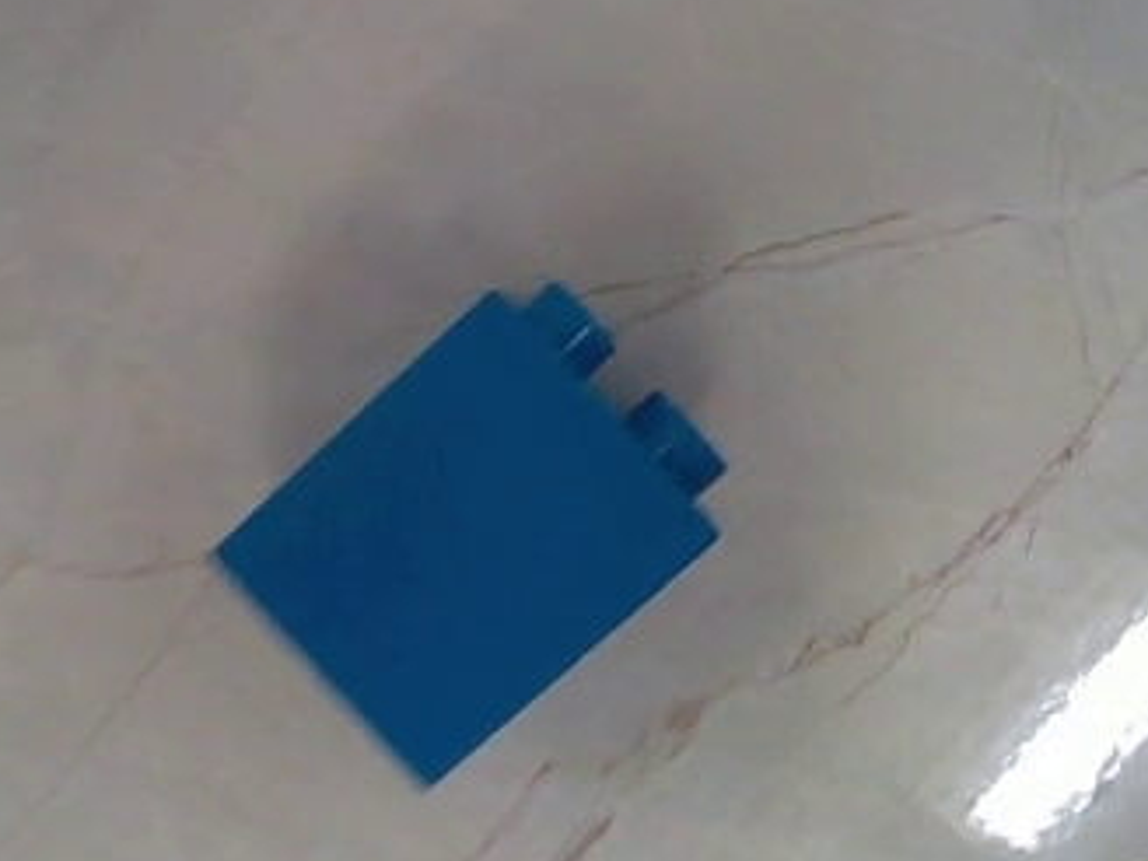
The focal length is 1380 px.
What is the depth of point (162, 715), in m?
0.169
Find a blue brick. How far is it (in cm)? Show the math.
Pixel: (474, 526)
Opposite edges: (319, 675), (614, 406)
Span in the image = √((614 - 319)² + (675 - 406)²) = 399 px
True span ≈ 3.8 cm
Distance = focal length × true span / span in the image = 1380 × 3.8 / 399 = 13.1 cm
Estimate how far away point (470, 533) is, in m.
0.131
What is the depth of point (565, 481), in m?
0.131
